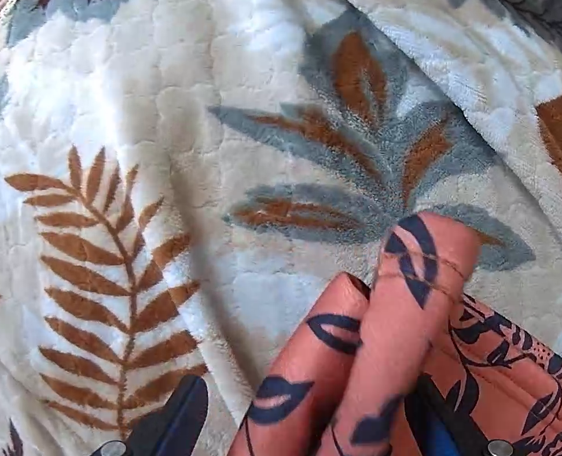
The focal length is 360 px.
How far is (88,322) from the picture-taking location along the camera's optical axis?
0.160 m

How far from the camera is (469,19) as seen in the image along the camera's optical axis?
0.152m

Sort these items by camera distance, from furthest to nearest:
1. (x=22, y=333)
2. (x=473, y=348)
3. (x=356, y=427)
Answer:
(x=22, y=333) > (x=473, y=348) > (x=356, y=427)

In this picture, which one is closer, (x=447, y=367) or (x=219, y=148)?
(x=447, y=367)

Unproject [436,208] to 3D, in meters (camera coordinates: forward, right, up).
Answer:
(0.160, 0.074, 0.011)

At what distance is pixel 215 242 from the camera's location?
6.42 inches

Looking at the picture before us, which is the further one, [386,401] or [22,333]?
[22,333]

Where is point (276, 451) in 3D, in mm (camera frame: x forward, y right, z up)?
(85, -2, -62)

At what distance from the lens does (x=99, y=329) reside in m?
0.160

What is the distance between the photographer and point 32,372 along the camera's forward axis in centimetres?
15.7

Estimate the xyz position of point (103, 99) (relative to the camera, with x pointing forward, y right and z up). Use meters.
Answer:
(0.169, -0.097, 0.074)

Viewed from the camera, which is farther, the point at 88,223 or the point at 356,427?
the point at 88,223

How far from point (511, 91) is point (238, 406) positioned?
20.7 cm

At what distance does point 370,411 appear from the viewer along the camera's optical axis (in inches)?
3.10

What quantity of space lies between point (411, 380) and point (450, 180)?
11.4 cm

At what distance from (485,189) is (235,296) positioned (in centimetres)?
13.6

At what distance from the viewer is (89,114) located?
17.0 centimetres

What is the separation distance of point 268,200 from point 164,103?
2.90 inches

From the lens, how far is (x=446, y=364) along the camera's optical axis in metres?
0.134

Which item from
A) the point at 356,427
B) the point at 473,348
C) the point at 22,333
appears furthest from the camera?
the point at 22,333

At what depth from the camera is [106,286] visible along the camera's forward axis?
0.162 meters

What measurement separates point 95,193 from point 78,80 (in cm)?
7.5
